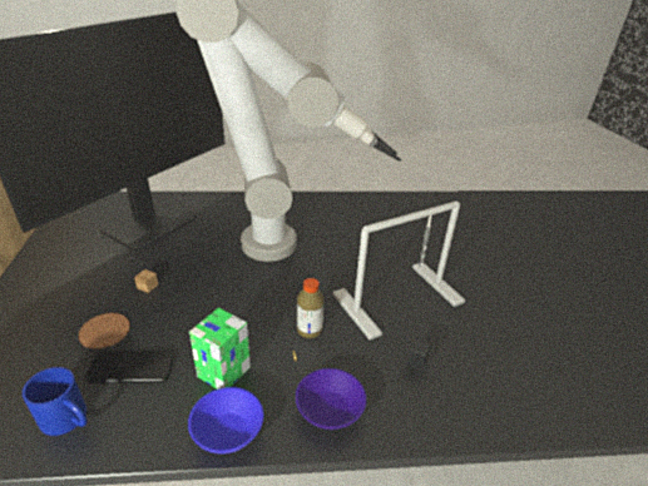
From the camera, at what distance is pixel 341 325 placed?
40.52 inches

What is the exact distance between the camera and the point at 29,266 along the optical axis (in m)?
1.148

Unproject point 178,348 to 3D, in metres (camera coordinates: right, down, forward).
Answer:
(-0.296, 0.216, 0.956)

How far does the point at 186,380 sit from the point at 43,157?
0.568 m

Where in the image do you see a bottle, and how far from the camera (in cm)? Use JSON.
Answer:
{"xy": [310, 310], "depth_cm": 94.7}

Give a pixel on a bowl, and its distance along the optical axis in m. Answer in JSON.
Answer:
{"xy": [330, 398], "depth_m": 0.868}

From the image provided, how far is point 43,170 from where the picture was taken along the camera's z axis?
1.018 metres

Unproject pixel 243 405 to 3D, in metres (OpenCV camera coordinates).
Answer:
(-0.143, 0.289, 0.834)

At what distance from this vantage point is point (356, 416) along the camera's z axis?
2.669 ft

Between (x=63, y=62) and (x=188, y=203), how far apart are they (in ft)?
1.726

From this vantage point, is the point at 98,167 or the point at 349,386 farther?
the point at 98,167

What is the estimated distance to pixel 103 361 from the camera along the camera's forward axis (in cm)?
91.2

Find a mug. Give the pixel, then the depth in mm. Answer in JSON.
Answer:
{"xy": [58, 410], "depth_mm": 763}

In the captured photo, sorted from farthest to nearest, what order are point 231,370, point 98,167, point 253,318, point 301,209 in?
point 301,209
point 98,167
point 253,318
point 231,370

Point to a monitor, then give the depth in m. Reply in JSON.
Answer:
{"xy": [93, 118], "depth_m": 1.069}

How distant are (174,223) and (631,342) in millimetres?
1155

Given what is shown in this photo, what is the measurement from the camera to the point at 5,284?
109.0cm

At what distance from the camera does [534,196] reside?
1.546 m

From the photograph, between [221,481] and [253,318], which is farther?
[221,481]

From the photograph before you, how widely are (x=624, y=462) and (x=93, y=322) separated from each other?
1690 millimetres

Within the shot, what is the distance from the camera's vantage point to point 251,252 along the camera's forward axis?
47.08 inches
